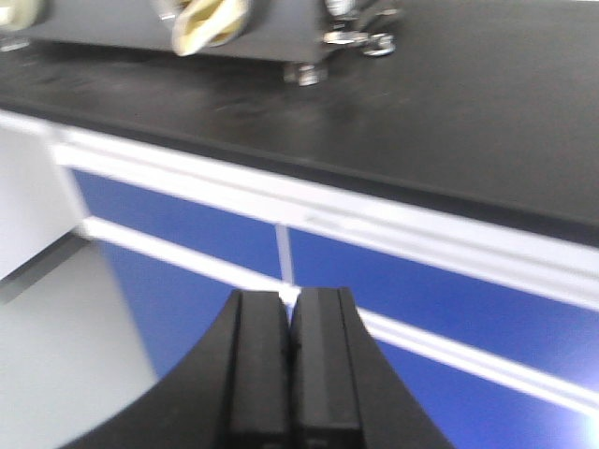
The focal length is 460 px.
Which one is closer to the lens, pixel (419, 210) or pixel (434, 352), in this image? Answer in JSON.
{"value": "pixel (419, 210)"}
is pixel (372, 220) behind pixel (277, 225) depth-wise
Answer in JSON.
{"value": false}
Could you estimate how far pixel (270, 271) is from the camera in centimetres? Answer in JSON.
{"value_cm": 62.8}
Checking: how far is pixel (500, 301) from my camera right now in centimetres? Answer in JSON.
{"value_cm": 46.1}
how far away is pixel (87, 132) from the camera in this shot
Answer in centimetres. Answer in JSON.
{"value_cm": 64.2}
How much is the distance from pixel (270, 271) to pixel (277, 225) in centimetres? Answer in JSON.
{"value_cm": 9.0}
